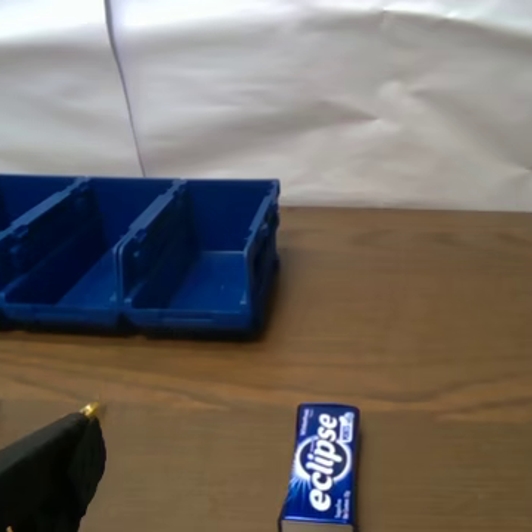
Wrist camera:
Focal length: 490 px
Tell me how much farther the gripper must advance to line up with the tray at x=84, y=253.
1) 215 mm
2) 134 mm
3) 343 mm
3)

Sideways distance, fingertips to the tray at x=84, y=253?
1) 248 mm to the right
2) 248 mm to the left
2)

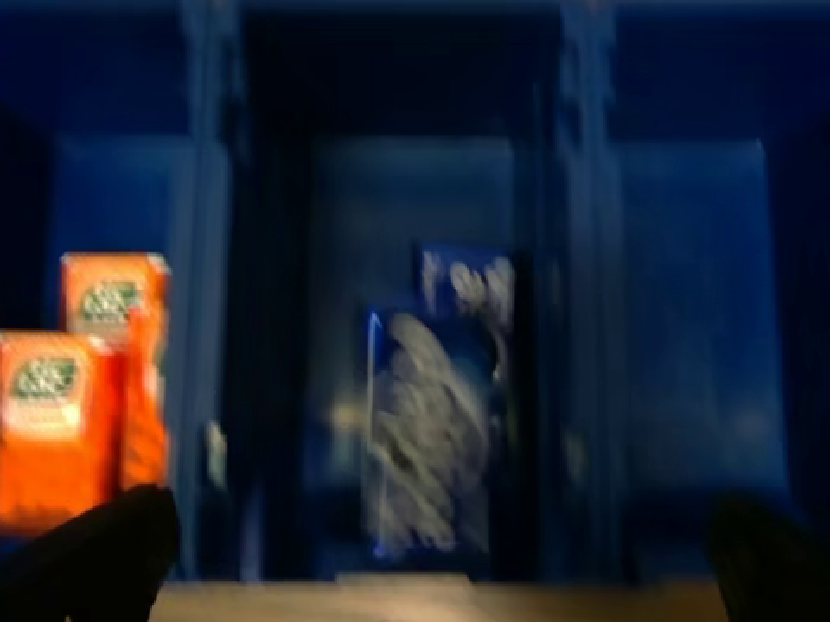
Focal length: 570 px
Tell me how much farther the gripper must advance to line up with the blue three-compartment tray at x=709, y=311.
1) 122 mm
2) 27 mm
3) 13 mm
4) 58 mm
1)

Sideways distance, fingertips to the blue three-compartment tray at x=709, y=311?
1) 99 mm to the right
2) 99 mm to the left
1)

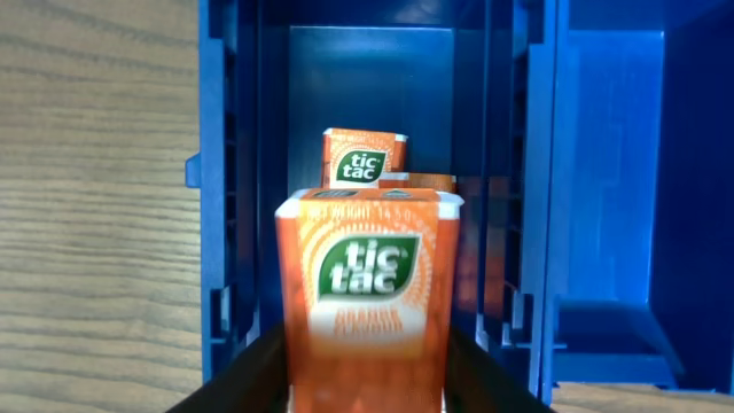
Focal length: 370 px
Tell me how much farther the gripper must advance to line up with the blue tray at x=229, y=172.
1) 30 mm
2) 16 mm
1)

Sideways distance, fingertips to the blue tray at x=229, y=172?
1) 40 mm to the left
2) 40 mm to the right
1)

